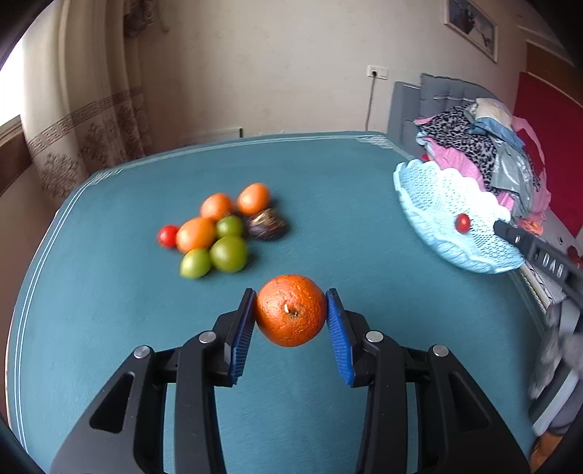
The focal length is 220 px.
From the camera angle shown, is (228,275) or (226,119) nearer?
(228,275)

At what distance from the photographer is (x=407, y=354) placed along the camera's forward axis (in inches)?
2.65

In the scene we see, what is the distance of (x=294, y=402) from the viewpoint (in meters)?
0.13

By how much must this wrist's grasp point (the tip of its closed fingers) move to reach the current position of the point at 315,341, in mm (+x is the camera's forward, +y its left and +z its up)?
(39, -21, -48)

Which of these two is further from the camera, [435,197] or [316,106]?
[316,106]

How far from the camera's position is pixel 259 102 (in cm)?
120.0

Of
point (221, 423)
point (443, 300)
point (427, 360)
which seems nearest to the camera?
point (427, 360)

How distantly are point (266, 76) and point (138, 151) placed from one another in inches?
33.33

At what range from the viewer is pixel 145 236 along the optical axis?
0.788 ft

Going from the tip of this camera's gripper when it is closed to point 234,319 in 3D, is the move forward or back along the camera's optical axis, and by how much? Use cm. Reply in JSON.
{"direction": "back", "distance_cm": 4.4}

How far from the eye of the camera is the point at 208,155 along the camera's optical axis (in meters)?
0.40

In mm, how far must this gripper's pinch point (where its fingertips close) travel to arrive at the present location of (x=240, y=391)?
86

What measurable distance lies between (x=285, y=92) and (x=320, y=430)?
1.51m

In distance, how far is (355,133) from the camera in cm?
50.5

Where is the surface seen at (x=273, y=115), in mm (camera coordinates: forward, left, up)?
(1283, 103, 788)

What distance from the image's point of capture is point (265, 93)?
3.831 ft

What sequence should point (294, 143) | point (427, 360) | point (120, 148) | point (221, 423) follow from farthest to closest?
1. point (120, 148)
2. point (294, 143)
3. point (221, 423)
4. point (427, 360)

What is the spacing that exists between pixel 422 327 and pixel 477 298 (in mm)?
97

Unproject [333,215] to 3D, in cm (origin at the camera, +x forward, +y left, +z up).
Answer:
(28.1, -5.5, 3.0)

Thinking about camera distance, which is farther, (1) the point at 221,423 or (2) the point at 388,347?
(1) the point at 221,423

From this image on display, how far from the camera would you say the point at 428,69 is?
3.891 ft

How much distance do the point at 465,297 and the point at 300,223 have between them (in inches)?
8.57

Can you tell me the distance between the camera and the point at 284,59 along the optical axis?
103.8 centimetres

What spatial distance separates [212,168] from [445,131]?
5.076 ft

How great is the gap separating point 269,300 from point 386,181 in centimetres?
32.6

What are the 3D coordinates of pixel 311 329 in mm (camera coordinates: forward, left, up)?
(99, -10, -42)

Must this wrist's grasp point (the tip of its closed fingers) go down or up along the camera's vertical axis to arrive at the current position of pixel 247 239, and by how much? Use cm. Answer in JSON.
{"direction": "up", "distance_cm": 3.5}
